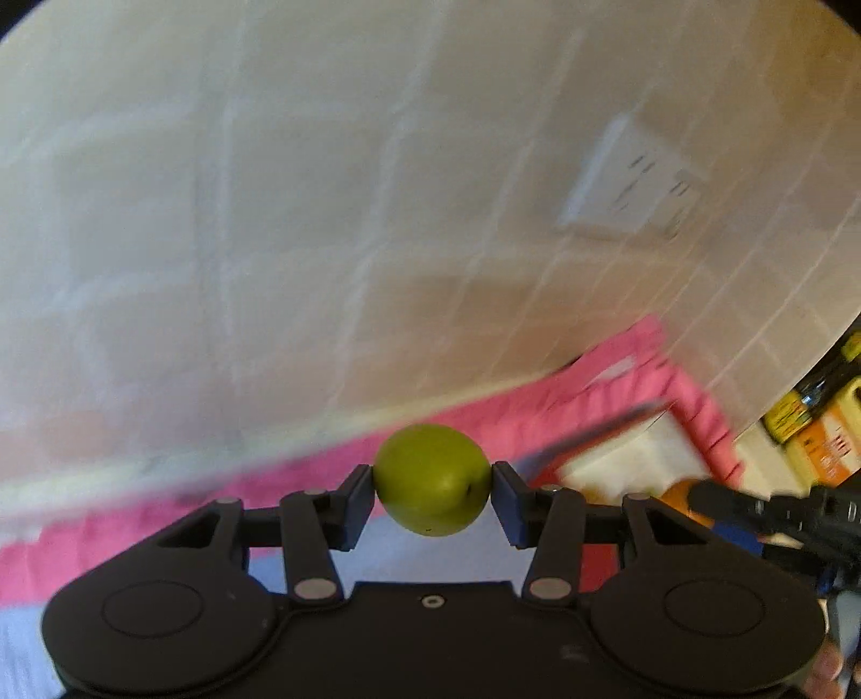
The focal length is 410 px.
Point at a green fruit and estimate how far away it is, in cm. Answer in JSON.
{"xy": [431, 474], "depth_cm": 13.2}
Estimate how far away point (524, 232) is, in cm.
23.9
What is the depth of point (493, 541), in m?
0.309
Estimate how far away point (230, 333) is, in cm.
19.5
